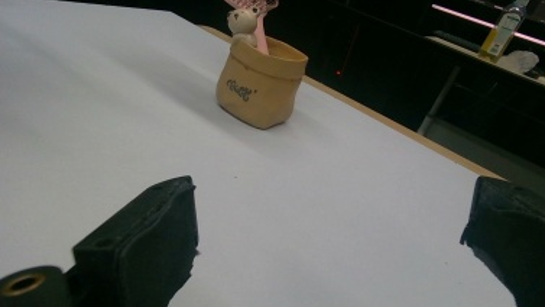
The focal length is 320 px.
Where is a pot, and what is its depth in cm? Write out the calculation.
Position in the image: (260, 87)
Edges: (225, 68), (294, 93)
Size in pixels = √((294 − 225)² + (93 − 68)²) = 73 px
True size ≈ 7.4 cm
Depth = focal length × true size ÷ size in pixels = 320 × 7.4 ÷ 73 = 32.4 cm
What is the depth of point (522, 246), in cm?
7.1
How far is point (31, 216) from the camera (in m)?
0.168
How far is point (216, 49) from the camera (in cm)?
51.3
